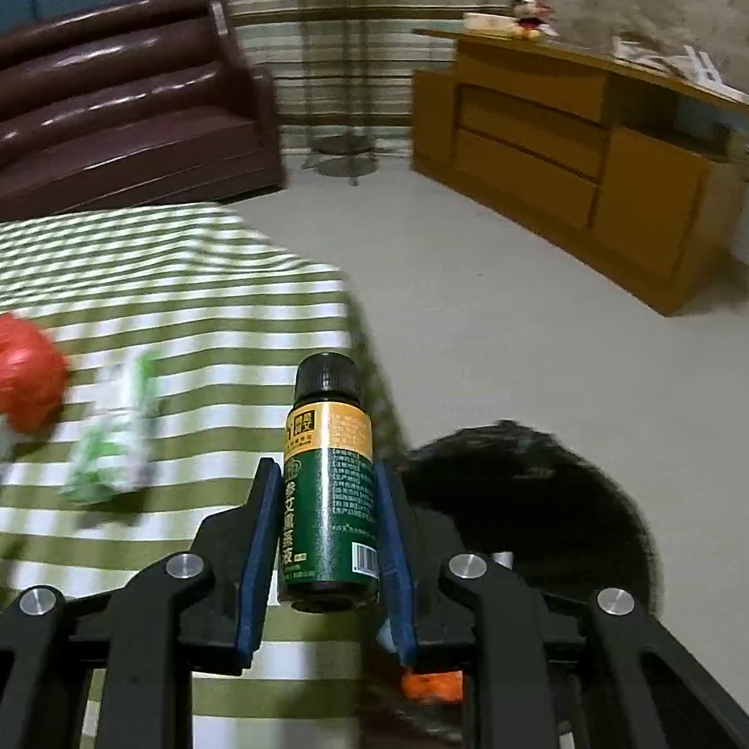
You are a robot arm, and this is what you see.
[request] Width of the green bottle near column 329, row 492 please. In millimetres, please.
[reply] 21 mm or so.
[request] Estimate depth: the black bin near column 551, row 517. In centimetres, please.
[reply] Somewhere near 33 cm.
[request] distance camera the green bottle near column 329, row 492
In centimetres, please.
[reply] About 11 cm.
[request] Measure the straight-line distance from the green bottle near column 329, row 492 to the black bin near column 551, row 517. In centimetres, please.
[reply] 30 cm or so.
